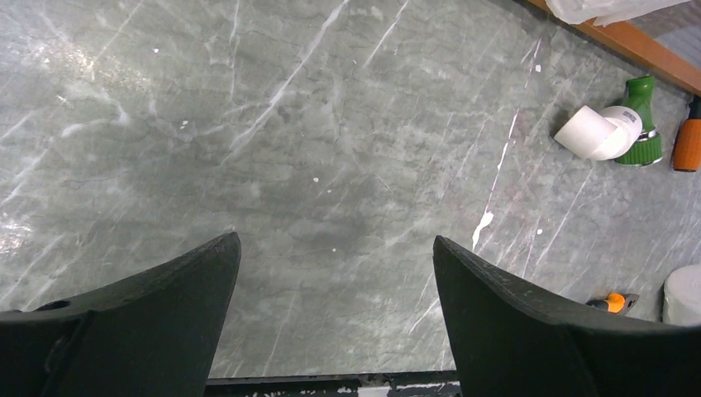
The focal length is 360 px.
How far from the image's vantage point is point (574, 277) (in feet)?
1.243

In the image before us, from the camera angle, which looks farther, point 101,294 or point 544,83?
point 544,83

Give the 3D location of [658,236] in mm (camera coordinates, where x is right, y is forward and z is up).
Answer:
(423, 482, -48)

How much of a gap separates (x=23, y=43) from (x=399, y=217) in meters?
0.197

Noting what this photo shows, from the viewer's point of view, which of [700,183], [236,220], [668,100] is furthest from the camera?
[700,183]

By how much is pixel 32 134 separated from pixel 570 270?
0.436m

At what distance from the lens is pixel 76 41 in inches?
5.30

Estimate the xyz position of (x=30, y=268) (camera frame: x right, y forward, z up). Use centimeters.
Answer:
(-12.7, 14.1, -2.7)

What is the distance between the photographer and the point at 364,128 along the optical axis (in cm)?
20.8

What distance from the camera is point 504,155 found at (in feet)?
0.913

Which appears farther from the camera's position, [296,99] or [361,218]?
[361,218]

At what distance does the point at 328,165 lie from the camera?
20.1cm

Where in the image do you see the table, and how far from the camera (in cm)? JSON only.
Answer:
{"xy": [248, 124], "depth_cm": 17.4}

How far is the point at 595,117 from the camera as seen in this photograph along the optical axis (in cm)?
27.9

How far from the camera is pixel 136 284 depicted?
8.8cm

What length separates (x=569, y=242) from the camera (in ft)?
1.178

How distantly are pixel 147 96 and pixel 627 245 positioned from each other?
1.712 feet

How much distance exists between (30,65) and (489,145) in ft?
0.859
